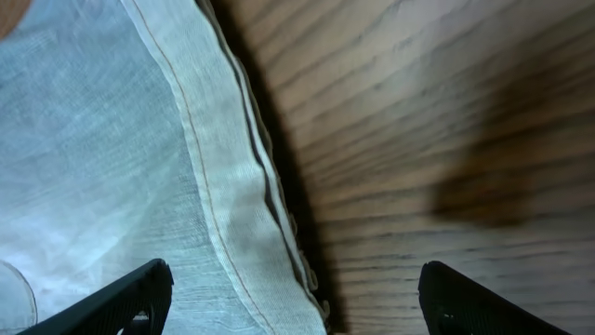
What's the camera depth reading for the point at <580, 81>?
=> 8cm
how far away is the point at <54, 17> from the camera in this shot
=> 17cm
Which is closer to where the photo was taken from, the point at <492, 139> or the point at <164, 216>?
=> the point at <492, 139>
